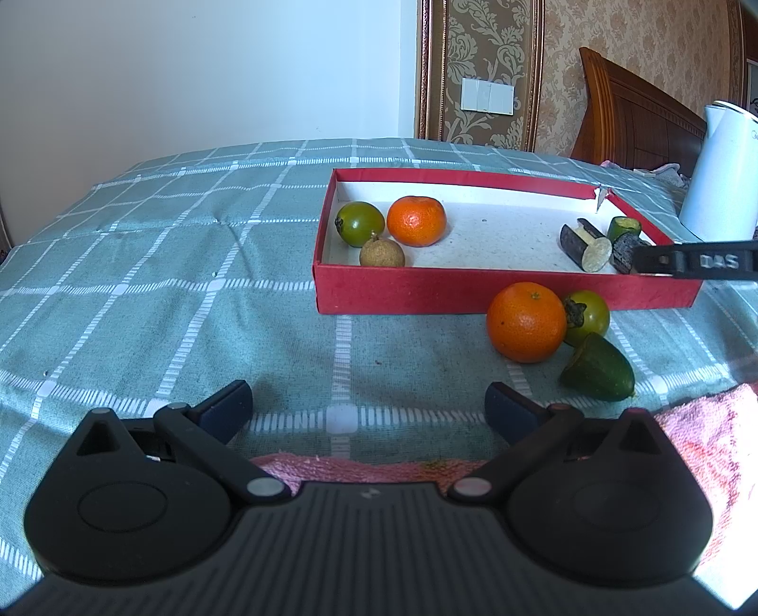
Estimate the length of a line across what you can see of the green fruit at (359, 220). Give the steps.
Real span ≈ 3.4 cm
Endpoints: (339, 234), (378, 209)
Span in pixels = √((378 − 339)² + (234 − 209)²) = 46 px
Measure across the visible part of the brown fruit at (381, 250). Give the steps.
Real span ≈ 2.6 cm
Endpoints: (360, 250), (402, 251)
Span in pixels = √((402 − 360)² + (251 − 250)²) = 42 px
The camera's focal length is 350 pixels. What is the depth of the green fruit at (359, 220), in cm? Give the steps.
Distance = focal length × real span / span in pixels = 350 × 3.4 / 46 = 25.9 cm
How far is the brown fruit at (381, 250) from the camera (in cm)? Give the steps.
Distance = focal length × real span / span in pixels = 350 × 2.6 / 42 = 21.7 cm
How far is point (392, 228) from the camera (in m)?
0.258
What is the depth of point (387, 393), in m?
0.158
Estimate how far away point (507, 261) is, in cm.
25.4
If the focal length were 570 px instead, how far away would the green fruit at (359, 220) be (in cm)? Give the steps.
Distance = focal length × real span / span in pixels = 570 × 3.4 / 46 = 42.1 cm
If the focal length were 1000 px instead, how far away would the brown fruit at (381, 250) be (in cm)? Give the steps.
Distance = focal length × real span / span in pixels = 1000 × 2.6 / 42 = 61.9 cm
